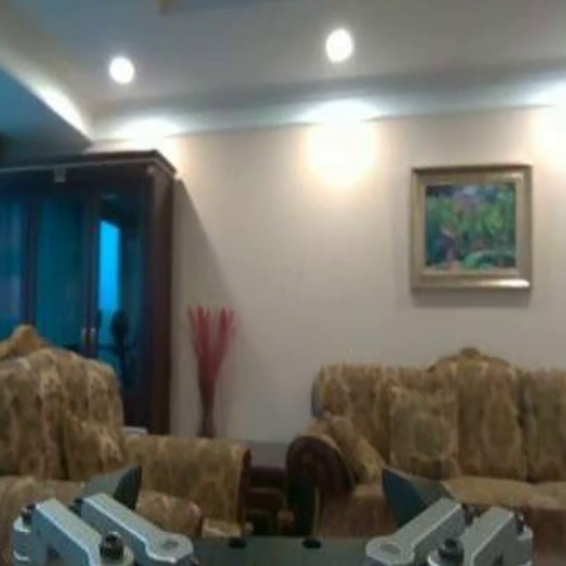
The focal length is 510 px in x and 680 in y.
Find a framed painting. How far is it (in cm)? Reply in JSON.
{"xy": [471, 228], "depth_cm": 354.5}
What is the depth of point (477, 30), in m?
3.183
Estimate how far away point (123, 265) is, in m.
3.730
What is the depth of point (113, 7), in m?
3.052
